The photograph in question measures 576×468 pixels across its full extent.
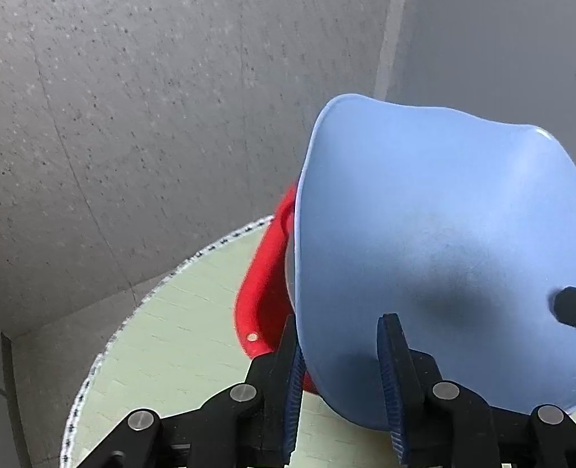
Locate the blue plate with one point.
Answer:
(440, 238)

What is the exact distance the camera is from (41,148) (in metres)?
0.79

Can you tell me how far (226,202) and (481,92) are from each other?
0.94 m

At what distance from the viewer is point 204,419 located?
7.1 cm

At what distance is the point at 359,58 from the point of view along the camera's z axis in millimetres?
1038

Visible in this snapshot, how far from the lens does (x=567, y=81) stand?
2.253 feet

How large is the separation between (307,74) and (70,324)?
4.332ft

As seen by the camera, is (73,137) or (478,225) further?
(73,137)

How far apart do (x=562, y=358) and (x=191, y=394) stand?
25.0 centimetres

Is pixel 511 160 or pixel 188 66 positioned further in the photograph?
pixel 188 66

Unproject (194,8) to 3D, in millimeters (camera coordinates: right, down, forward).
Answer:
(-245, -545, 739)

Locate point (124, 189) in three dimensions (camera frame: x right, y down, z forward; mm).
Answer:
(-504, -133, 1023)

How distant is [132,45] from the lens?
736mm

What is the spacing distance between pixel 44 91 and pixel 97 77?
5.92 inches

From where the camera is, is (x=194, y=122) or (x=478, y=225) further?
(x=194, y=122)

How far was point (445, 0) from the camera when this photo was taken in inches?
37.77

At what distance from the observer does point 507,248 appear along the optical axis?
0.19 m

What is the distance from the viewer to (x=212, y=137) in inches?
40.76
